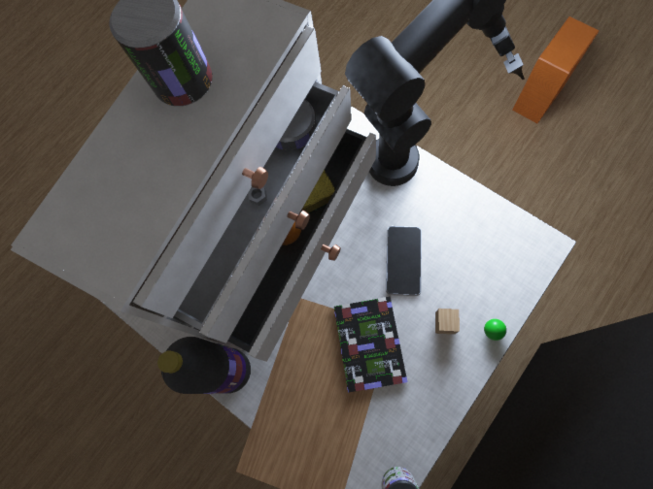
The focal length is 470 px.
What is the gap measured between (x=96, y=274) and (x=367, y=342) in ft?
1.860

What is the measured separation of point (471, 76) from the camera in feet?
6.851

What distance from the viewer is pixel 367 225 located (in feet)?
3.392

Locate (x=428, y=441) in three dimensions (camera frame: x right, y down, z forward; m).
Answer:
(0.194, 0.377, 0.893)

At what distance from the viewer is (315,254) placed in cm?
74.5

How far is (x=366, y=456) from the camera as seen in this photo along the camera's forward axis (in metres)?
0.895

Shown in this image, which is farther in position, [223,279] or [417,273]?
[417,273]

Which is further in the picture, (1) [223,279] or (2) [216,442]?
(2) [216,442]

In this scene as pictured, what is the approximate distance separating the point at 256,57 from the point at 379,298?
55.1cm

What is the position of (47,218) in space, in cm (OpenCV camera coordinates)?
(-31.8, -2.9, 54.1)

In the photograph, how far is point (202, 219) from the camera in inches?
21.78

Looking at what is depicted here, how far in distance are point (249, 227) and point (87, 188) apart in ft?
0.787

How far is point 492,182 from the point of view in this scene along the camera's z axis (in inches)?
75.94

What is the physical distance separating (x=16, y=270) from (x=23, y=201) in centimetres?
31.5

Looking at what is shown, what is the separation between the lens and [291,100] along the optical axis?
0.634 meters

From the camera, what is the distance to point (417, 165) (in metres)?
1.031

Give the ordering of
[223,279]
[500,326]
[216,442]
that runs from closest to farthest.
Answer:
[223,279] → [500,326] → [216,442]

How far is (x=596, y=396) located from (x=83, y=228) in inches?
42.06

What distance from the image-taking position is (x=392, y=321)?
0.952 m

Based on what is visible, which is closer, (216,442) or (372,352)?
(372,352)

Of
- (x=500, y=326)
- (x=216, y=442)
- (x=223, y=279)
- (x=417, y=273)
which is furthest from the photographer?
(x=216, y=442)

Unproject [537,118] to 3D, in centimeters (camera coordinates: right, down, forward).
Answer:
(88.9, -52.8, 196.0)

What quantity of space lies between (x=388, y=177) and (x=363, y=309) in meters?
0.295
